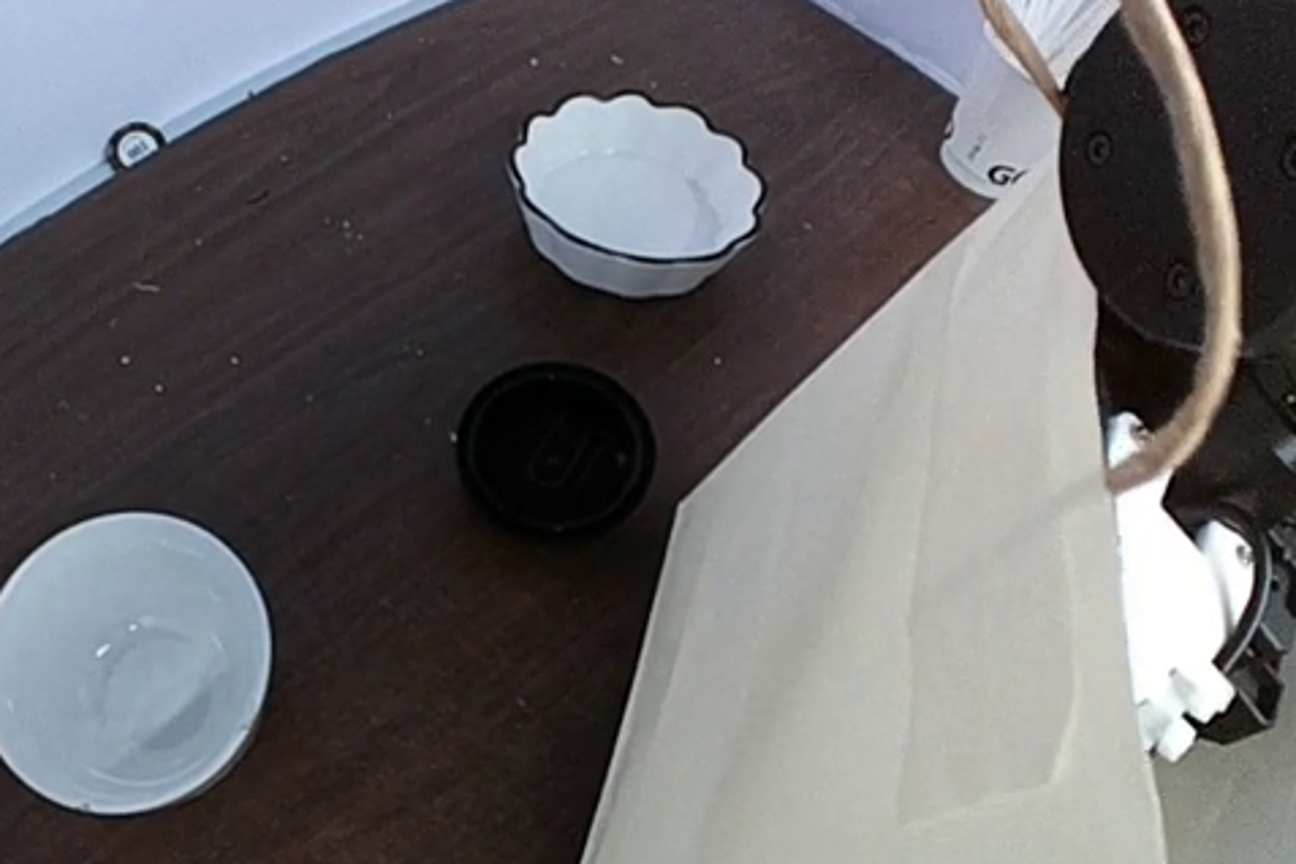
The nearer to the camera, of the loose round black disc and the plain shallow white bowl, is the plain shallow white bowl.
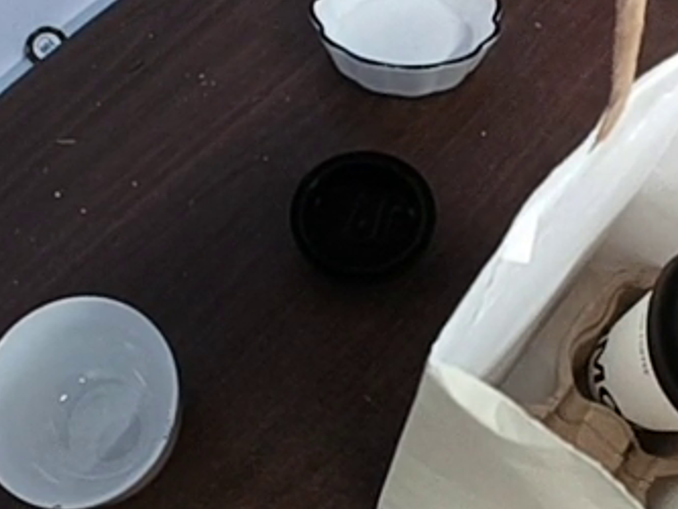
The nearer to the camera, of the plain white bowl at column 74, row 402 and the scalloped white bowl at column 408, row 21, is the plain white bowl.
